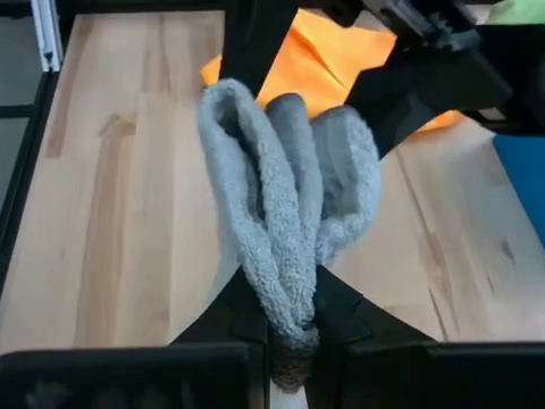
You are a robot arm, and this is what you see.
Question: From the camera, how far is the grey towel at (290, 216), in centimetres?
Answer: 9.2

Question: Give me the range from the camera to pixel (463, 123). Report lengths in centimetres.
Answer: 42.4

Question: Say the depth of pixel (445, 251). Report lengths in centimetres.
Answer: 34.5

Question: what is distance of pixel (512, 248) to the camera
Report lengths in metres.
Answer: 0.352

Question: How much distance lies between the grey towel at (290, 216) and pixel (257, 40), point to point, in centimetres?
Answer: 6.3

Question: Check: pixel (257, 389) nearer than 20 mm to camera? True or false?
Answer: False.

